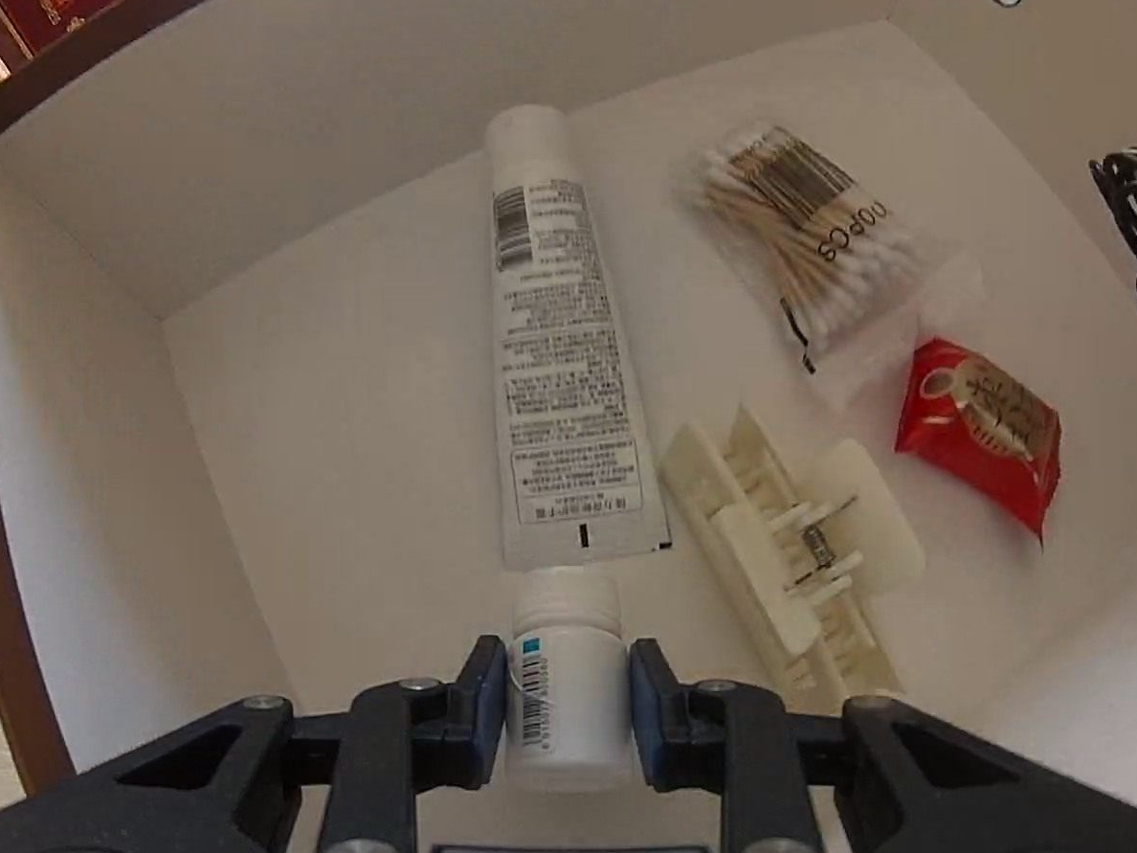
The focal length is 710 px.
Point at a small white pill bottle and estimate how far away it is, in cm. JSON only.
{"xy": [564, 679], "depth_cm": 13.9}
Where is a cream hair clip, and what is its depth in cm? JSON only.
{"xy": [787, 543], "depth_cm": 15.3}
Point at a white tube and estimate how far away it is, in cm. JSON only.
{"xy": [557, 342], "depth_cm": 19.7}
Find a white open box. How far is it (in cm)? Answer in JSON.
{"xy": [413, 64], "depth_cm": 18.0}
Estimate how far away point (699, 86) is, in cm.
24.1
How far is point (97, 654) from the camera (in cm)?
10.2
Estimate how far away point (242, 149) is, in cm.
17.4
